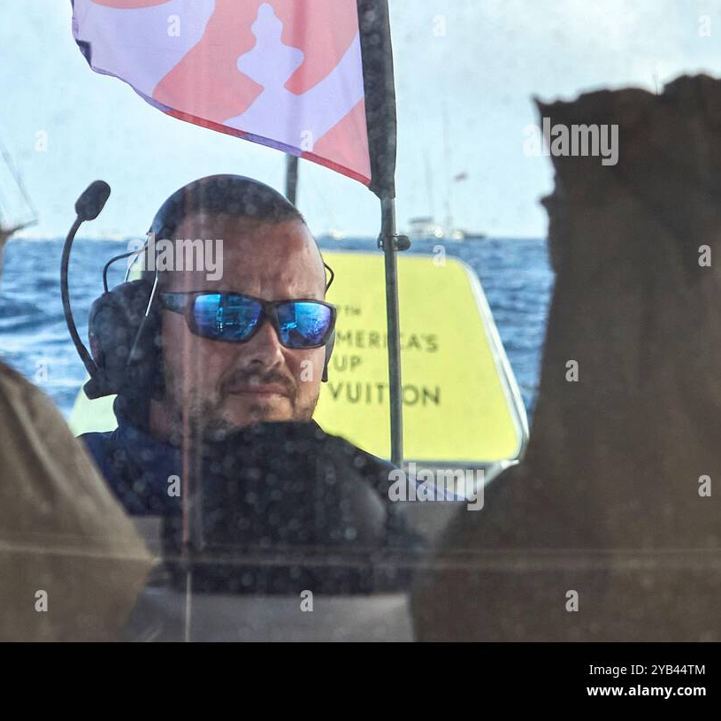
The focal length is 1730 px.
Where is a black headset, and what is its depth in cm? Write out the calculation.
Location: (137, 299)
Opposite edges: (84, 393), (227, 174)
Apparent size = √((227 − 84)² + (393 − 174)²) = 262 px
Physical size ≈ 23.0 cm
Depth = focal length × physical size / apparent size = 1730 × 23.0 / 262 = 151.9 cm
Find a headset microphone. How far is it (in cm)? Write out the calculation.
Location: (82, 215)
Opposite edges: (89, 373), (94, 180)
Apparent size = √((94 − 89)² + (373 − 180)²) = 193 px
Physical size ≈ 17.1 cm
Depth = focal length × physical size / apparent size = 1730 × 17.1 / 193 = 153.3 cm
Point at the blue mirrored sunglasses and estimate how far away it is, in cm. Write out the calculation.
Location: (250, 318)
Opposite edges: (163, 306), (333, 326)
Apparent size = √((333 − 163)² + (326 − 306)²) = 171 px
Physical size ≈ 15.1 cm
Depth = focal length × physical size / apparent size = 1730 × 15.1 / 171 = 152.8 cm
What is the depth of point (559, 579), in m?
1.466
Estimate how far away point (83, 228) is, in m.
1.526
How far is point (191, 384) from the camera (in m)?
1.496
